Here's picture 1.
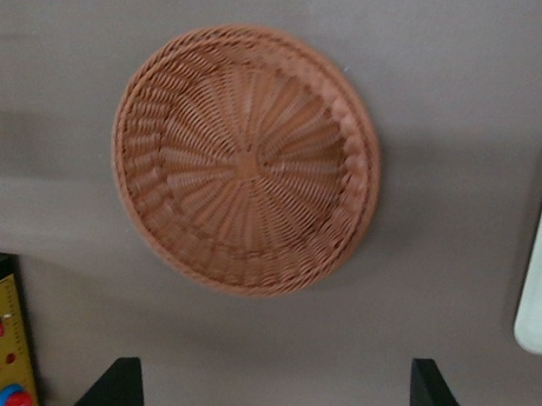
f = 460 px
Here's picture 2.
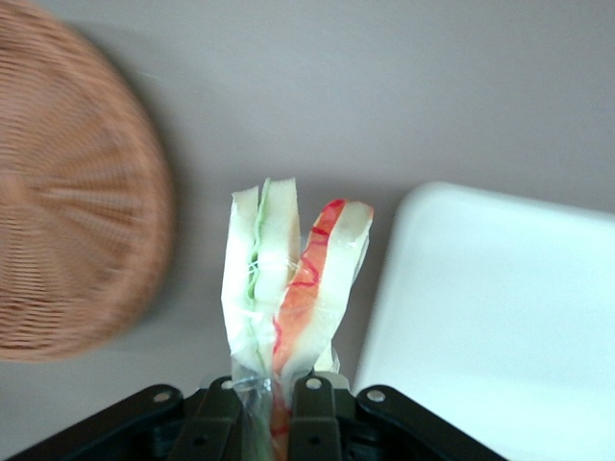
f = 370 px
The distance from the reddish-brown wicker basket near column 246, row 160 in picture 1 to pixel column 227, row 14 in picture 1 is 15.8 centimeters.
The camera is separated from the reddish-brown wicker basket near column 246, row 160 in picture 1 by 53.3 centimeters.
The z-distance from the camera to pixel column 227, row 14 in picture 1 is 50.4 centimeters.
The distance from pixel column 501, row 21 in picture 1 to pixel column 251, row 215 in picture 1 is 33.8 centimeters.
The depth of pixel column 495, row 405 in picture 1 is 55.3 centimeters.
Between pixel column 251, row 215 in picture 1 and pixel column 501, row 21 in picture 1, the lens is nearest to pixel column 501, row 21 in picture 1.
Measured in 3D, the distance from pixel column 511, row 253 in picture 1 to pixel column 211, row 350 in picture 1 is 40.9 centimeters.
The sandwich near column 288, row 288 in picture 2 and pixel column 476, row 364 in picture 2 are 29.0 centimeters apart.
